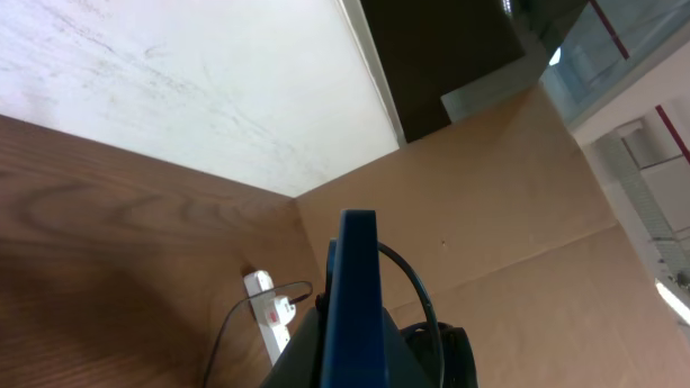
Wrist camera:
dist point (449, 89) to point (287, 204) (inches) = 21
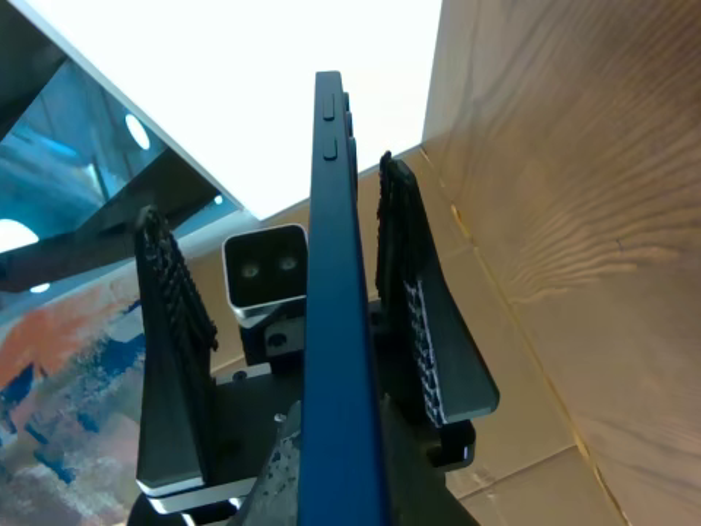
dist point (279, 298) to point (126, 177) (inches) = 22
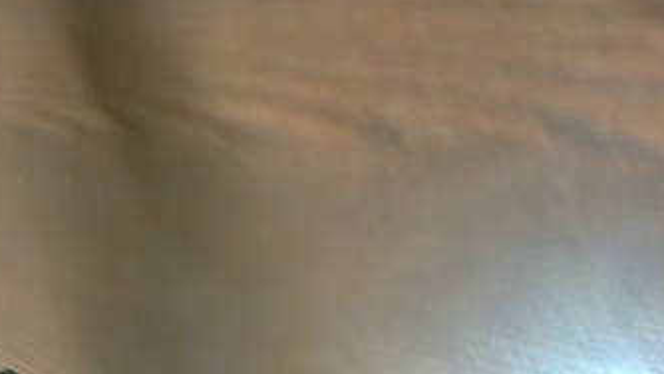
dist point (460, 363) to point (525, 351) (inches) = 1
